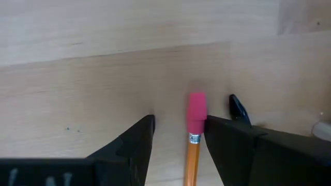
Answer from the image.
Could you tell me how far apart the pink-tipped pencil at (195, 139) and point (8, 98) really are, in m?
approximately 0.12 metres

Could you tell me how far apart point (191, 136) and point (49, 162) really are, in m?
approximately 0.08 metres

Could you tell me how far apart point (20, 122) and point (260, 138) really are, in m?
approximately 0.13 metres

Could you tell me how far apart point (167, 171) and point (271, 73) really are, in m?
approximately 0.09 metres

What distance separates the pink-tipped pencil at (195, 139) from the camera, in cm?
approximately 11 centimetres

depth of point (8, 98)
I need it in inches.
approximately 4 inches

